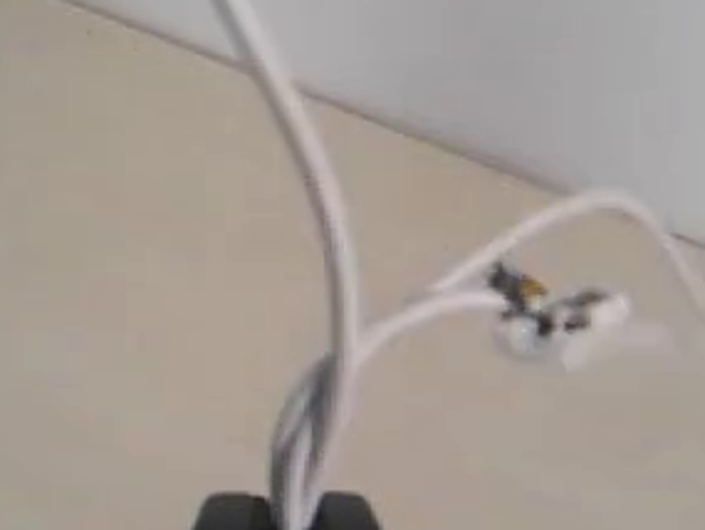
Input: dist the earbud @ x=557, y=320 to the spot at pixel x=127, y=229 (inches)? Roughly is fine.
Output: 6 inches
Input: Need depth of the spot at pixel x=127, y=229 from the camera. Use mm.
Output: 443 millimeters
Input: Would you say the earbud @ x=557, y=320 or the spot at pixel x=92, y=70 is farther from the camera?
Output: the spot at pixel x=92, y=70
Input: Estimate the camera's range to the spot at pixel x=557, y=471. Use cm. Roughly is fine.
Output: 38 centimeters
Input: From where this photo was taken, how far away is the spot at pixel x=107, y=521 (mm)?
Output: 355 millimeters
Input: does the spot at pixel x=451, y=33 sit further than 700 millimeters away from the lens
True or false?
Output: false
